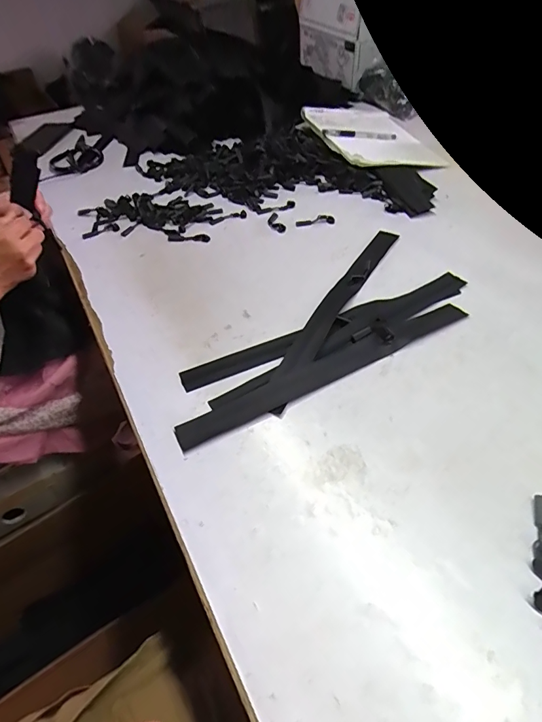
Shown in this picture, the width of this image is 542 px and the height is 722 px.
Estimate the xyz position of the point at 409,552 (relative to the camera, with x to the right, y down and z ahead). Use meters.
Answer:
(0.107, 0.148, 0.334)

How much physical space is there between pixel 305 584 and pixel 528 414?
0.262m

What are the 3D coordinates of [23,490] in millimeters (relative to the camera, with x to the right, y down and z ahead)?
(-414, 217, 721)

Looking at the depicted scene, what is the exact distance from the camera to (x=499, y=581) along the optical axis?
314 millimetres

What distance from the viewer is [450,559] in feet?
1.074

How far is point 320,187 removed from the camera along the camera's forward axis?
724mm

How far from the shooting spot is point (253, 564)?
0.337 meters

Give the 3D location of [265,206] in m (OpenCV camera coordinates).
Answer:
(-0.009, -0.250, 0.699)

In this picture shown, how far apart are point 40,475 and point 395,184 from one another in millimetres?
766

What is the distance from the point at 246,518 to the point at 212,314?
0.258 m

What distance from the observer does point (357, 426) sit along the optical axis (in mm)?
416

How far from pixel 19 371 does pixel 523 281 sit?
705mm

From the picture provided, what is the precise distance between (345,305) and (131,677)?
437 millimetres

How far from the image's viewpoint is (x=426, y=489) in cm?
36.6

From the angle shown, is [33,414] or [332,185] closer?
[33,414]

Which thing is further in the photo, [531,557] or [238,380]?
[238,380]

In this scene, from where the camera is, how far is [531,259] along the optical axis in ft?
1.848

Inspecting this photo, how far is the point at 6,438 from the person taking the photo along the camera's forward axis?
64.7 cm

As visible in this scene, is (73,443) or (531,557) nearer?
(531,557)

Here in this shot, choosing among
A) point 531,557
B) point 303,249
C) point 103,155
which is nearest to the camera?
point 531,557

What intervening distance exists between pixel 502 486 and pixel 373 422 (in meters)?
0.119

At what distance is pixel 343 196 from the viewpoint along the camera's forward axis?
70.9cm

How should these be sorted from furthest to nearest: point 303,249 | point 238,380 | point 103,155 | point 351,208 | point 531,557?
point 103,155
point 351,208
point 303,249
point 238,380
point 531,557
